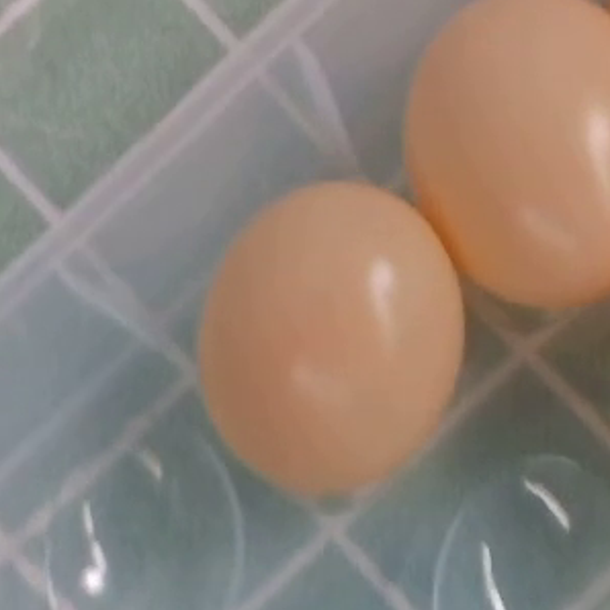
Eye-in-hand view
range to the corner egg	7 inches
